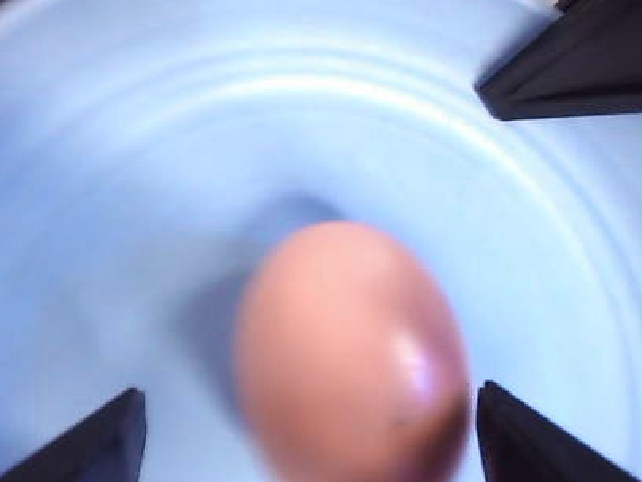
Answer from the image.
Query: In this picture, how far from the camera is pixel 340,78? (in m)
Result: Approximately 0.180 meters
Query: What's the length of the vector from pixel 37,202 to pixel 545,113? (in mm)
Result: Approximately 115 millimeters
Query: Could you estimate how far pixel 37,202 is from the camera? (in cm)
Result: Approximately 16.0 centimeters
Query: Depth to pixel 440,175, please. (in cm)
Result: Approximately 18.8 centimeters
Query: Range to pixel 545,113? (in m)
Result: Approximately 0.163 meters
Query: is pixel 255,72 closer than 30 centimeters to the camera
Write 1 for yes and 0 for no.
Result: 1
